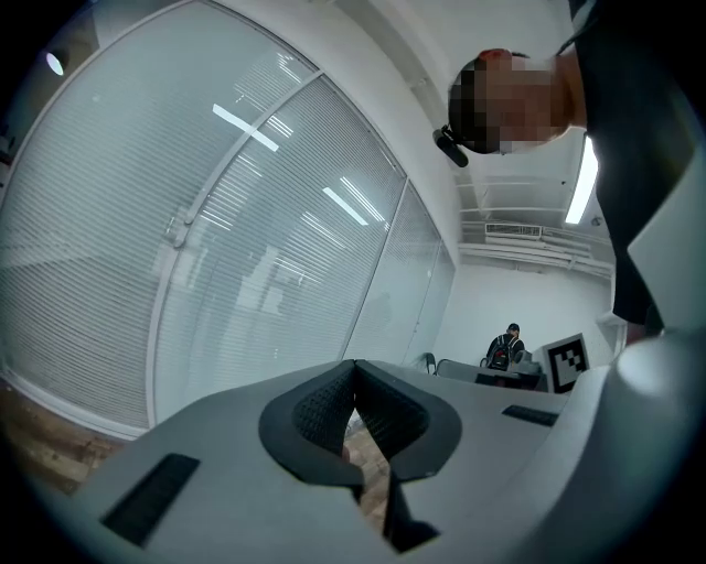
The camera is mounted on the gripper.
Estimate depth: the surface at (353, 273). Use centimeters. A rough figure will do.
106 cm
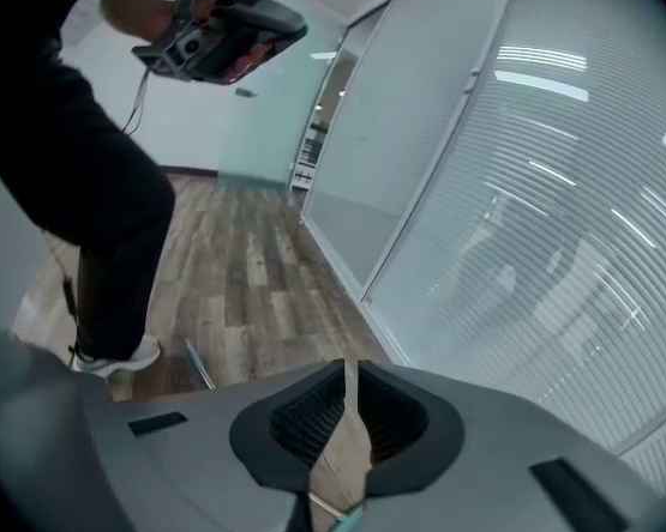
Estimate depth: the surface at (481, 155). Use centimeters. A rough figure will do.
42 cm
